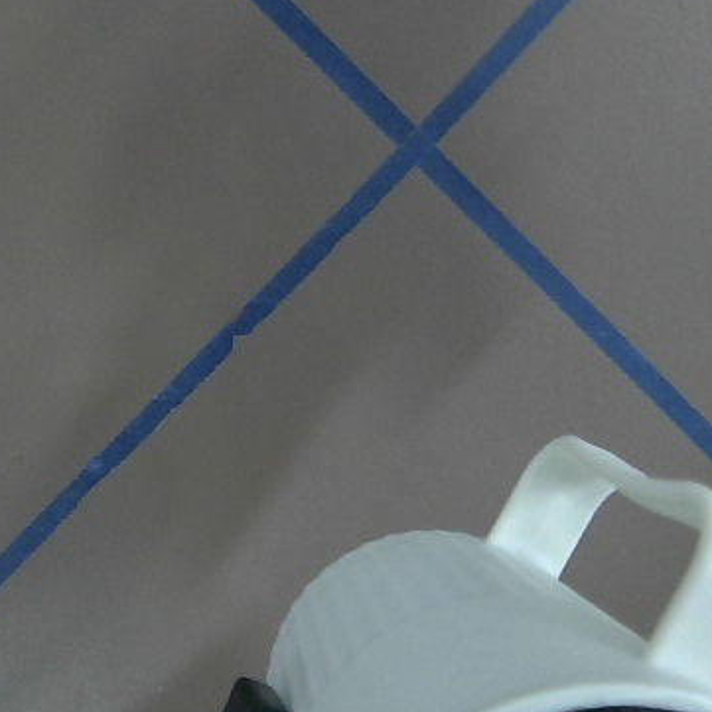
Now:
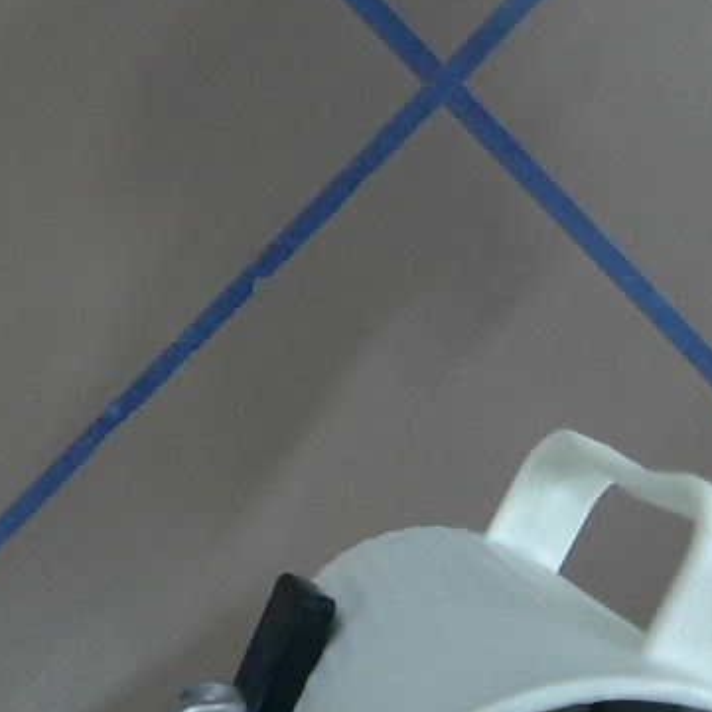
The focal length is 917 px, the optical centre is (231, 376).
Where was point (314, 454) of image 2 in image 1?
[295, 507]
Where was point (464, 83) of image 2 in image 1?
[438, 145]
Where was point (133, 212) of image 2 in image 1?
[113, 271]
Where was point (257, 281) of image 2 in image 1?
[236, 338]
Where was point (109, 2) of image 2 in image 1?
[87, 69]
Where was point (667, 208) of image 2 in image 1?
[640, 264]
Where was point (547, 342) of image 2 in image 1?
[523, 395]
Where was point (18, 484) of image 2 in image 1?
[2, 538]
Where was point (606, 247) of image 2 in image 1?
[580, 303]
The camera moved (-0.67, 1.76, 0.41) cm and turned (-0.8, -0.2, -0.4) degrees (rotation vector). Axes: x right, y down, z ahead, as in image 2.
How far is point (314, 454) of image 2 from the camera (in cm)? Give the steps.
Match in image 1: (295, 507)
Lens distortion: small
Corrected for the turn = (295, 507) rotated by (0.8, 0.2, 0.4) degrees = (297, 494)
Shift in y = 494 - 454 = 40 px
Pixels from centre = 494 - 376 = 118 px
Depth = (focal length × move down - pixels from centre × move ahead) / shift = (917 × 1.76 - 118 × 0.41) / 40 = (1613.92 - 48.38) / 40 = 1565.54 / 40 = 39.1 cm
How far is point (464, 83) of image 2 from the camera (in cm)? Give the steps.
Match in image 1: (438, 145)
Lens distortion: small
Corrected for the turn = (438, 145) rotated by (0.8, 0.2, 0.4) degrees = (444, 133)
Shift in y = 133 - 83 = 50 px
Pixels from centre = 133 - 376 = -243 px
Depth = (focal length × move down - pixels from centre × move ahead) / shift = (917 × 1.76 - (-243) × 0.41) / 50 = (1613.92 - (-99.63)) / 50 = 1713.55 / 50 = 34.3 cm
